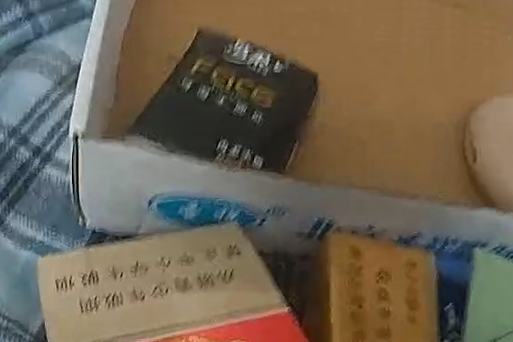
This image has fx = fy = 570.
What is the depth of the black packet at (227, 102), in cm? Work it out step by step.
Real size: about 4.6 cm
Endpoints: (167, 78), (300, 132)
Size in the image = sqrt((300 - 167)^2 + (132 - 78)^2) = 144 px
Depth = focal length * real size / size in the image = 570 * 4.6 / 144 = 18.2 cm
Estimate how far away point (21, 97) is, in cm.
19.2
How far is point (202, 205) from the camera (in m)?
0.149
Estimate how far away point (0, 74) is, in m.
0.198
